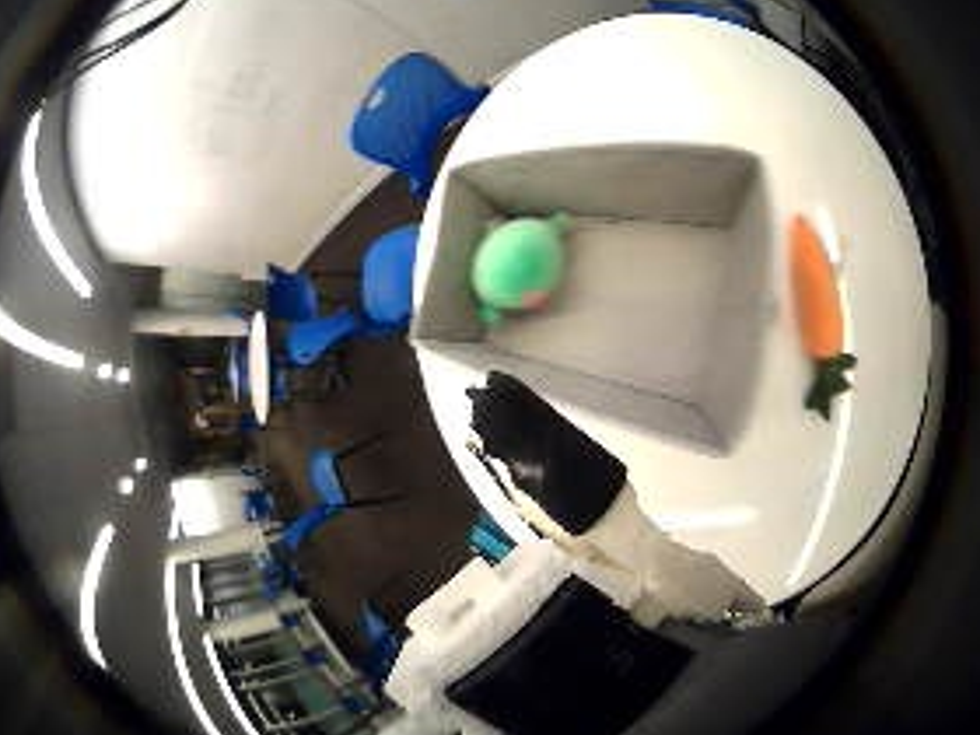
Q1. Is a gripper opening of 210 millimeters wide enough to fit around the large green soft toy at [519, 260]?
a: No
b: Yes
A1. b

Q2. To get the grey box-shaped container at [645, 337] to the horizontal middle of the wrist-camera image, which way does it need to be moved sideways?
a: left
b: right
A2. a

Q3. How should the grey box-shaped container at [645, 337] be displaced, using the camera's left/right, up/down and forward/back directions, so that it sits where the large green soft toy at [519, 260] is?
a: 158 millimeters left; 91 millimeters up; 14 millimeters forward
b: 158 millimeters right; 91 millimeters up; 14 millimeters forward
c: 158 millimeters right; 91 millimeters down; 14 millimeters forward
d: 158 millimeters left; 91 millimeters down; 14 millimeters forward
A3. a

